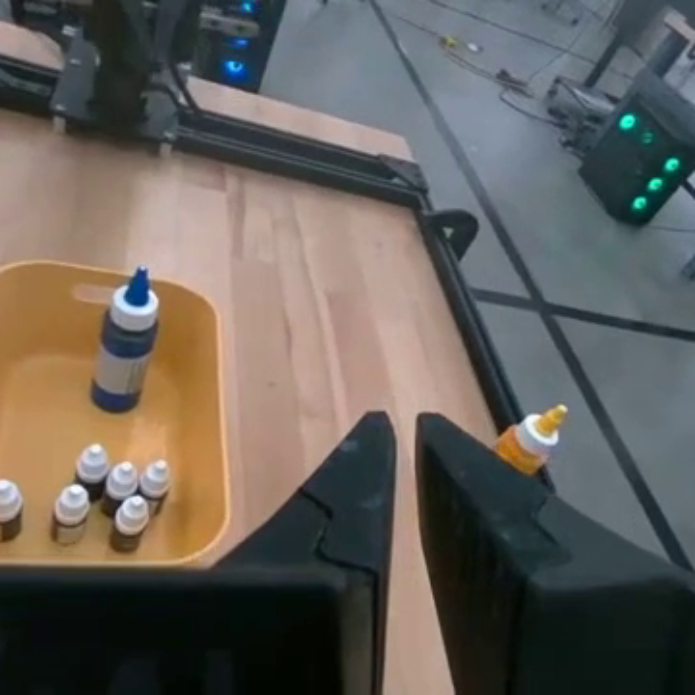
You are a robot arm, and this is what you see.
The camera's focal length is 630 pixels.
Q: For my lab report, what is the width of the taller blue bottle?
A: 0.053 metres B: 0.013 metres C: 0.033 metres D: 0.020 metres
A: C: 0.033 metres
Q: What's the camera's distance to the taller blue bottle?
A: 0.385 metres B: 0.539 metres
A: A: 0.385 metres
